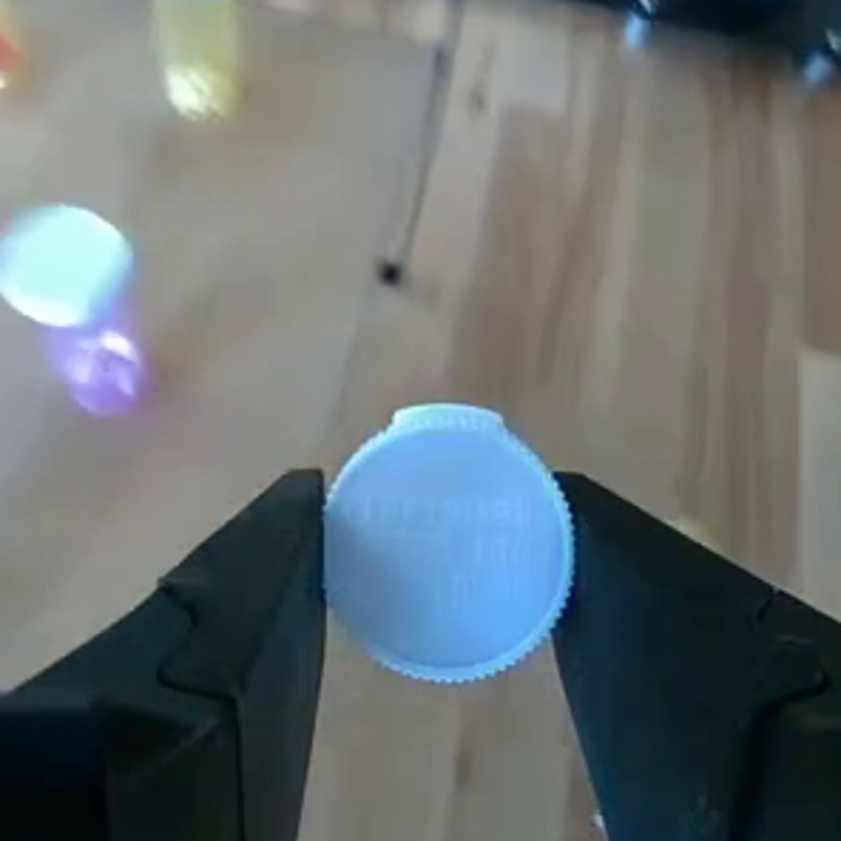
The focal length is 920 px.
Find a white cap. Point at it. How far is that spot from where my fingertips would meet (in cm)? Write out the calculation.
Where the fingertips would meet: pixel (452, 518), depth: about 11.0 cm
White cap: pixel (447, 518), depth: about 9.3 cm
Forward = object depth - fingertip depth = 9.3 - 11.0 = -1.7 cm
Right of the fingertips: about -0.2 cm
Down from the fingertips: about -0.3 cm
Straight-line distance = sqrt(forward^2 + right^2 + down^2) = sqrt((-1.7)^2 + (-0.2)^2 + (-0.3)^2) = 1.7 cm
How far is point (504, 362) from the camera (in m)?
0.429
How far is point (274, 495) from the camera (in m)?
0.097
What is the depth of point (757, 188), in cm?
48.4
